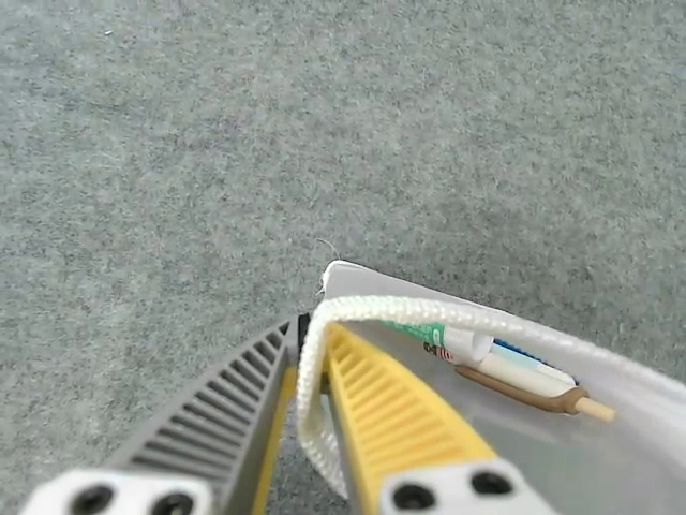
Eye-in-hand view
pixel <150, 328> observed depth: 28 centimeters
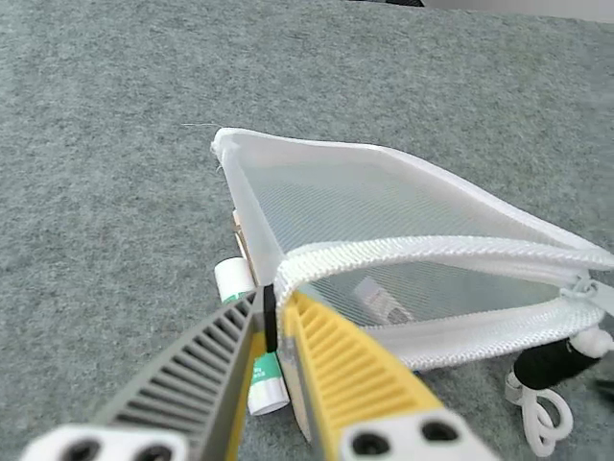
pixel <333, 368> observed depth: 10 centimeters
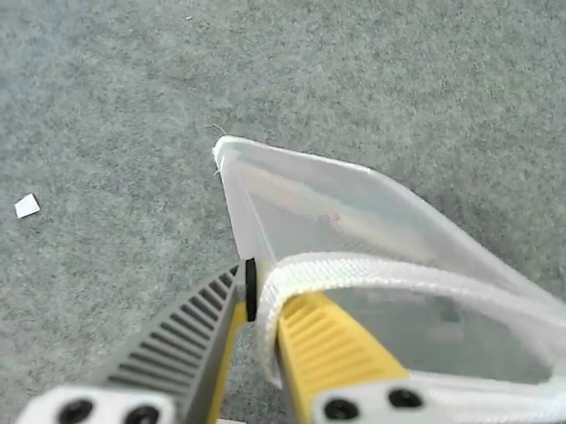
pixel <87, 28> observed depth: 30 centimeters
